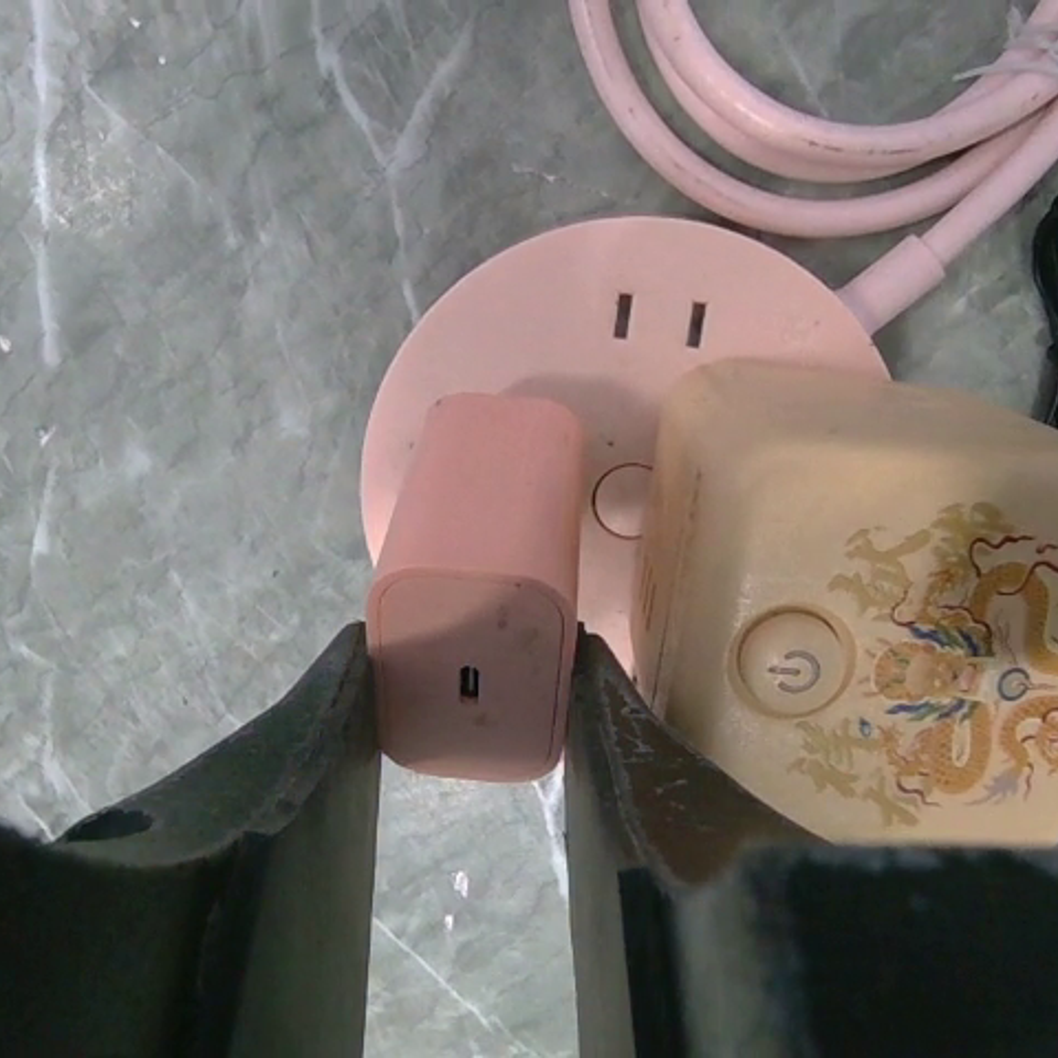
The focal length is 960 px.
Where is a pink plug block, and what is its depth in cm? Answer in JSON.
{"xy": [481, 578], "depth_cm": 12.2}
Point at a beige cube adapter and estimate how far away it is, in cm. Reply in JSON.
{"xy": [915, 620], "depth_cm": 11.4}
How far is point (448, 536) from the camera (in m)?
0.128
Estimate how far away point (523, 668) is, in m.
0.127
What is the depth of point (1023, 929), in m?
0.032
